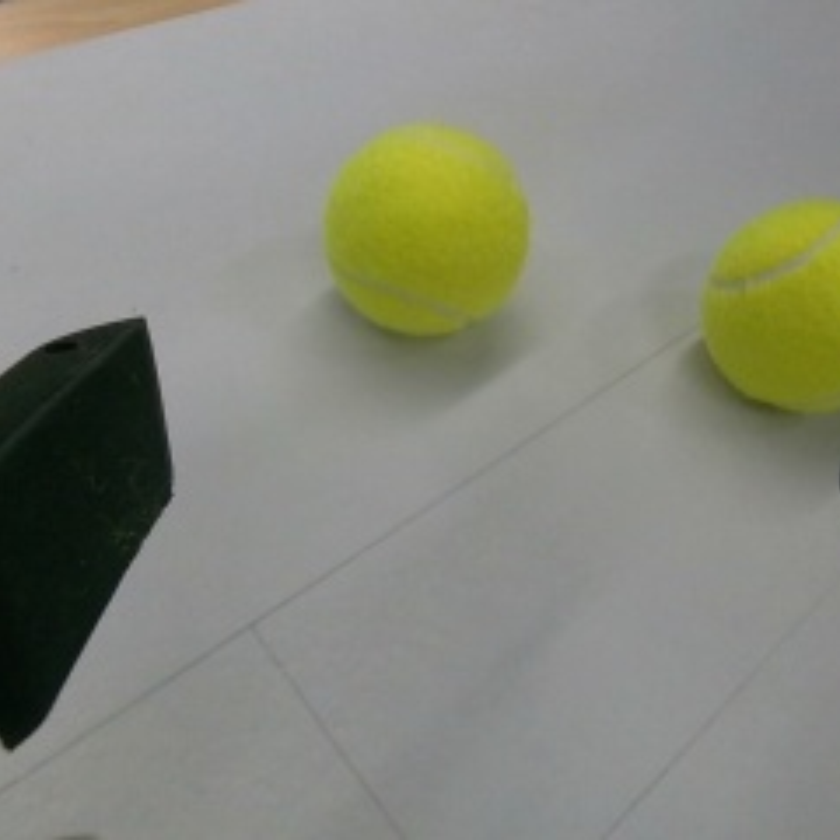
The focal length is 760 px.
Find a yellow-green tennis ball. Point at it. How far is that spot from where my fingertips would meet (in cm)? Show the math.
Where the fingertips would meet: pixel (491, 387), depth ≈ 10.8 cm
Yellow-green tennis ball: pixel (425, 211), depth ≈ 21.8 cm
Ahead = object depth − fingertip depth = 21.8 − 10.8 = 11.0 cm
Right of the fingertips ≈ -1.4 cm
Down from the fingertips ≈ -5.5 cm
Straight-line distance = √(ahead² + right² + down²) = √(11.0² + (-1.4)² + (-5.5)²) = 12.4 cm
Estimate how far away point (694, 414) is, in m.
0.256
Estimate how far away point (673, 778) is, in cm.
18.2
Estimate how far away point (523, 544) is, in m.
0.217
